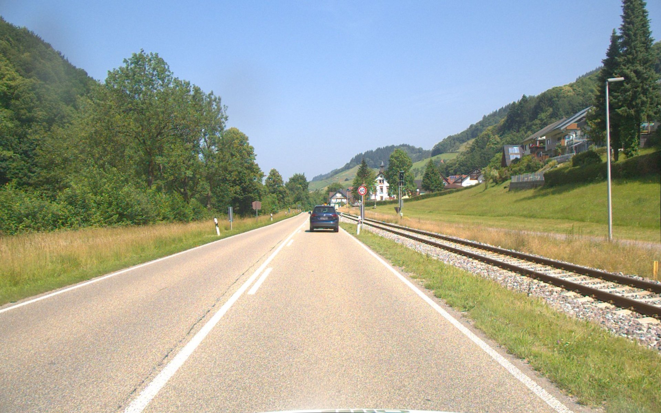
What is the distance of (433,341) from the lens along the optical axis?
258 inches

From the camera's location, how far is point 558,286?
1233cm

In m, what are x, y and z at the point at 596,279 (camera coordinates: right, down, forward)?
(6.32, 1.76, 13.46)

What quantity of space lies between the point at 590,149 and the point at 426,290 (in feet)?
234

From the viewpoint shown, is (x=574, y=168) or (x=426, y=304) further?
(x=574, y=168)

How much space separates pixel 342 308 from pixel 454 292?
97.9 inches

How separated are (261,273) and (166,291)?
10.1 ft

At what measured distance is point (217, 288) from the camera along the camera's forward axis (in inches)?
426

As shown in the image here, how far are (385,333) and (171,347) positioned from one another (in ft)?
8.52

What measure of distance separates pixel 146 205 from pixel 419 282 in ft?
133

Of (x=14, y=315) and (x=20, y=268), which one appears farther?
(x=20, y=268)

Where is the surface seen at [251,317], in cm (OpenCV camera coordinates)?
(-121, 156, 796)

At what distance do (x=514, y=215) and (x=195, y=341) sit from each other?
165 feet

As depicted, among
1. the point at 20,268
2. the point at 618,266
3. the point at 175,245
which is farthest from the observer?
the point at 175,245

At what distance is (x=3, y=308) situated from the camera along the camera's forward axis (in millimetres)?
8874

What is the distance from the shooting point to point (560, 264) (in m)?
17.0

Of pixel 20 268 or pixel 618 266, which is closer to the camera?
pixel 20 268

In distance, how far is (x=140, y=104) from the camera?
184 ft

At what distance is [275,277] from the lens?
1252cm

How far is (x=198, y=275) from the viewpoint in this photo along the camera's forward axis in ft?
42.8

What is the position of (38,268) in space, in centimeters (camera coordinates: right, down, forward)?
(-663, 139, 1239)

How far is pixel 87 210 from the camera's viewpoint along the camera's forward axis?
40.8m

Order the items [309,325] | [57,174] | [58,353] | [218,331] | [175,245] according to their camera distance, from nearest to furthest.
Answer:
[58,353] < [218,331] < [309,325] < [175,245] < [57,174]
